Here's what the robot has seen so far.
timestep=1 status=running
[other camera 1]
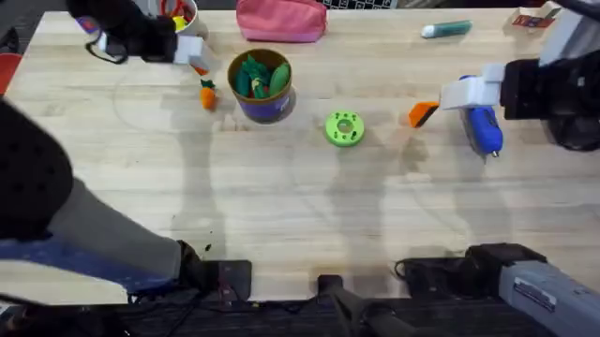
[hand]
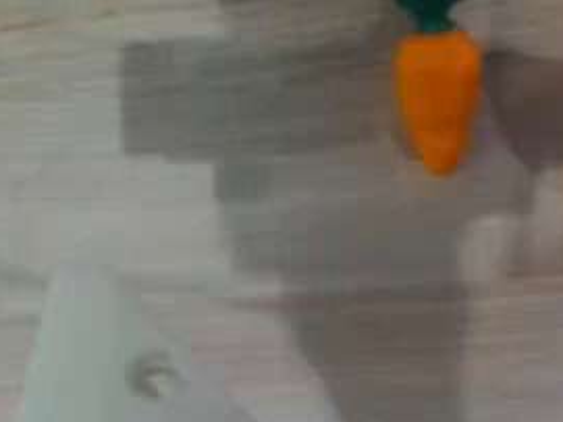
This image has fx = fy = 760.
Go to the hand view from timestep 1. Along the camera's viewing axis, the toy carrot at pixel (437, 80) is 10.2 inches out.
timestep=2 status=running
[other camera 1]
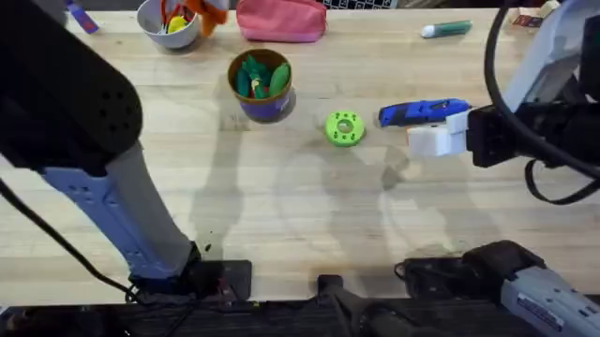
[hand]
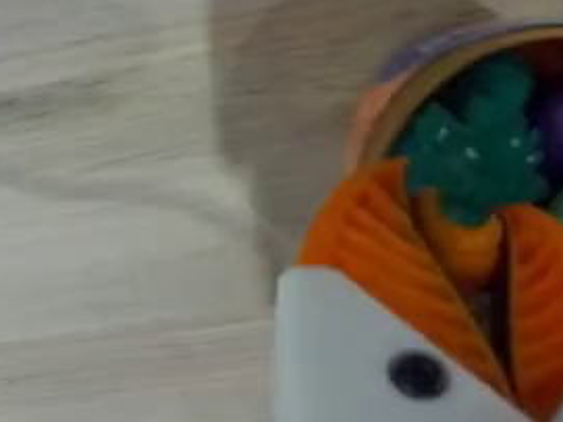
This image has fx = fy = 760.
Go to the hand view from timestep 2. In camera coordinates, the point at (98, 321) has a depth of 15.8 inches.
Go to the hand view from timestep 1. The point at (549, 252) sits 12.5 inches from the camera.
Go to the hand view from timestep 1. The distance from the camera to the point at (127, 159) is 11.6 inches.
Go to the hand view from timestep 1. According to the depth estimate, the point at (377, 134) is 11.8 inches from the camera.
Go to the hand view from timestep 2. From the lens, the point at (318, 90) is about 14.9 inches away.
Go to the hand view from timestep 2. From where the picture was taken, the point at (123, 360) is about 16.1 inches away.
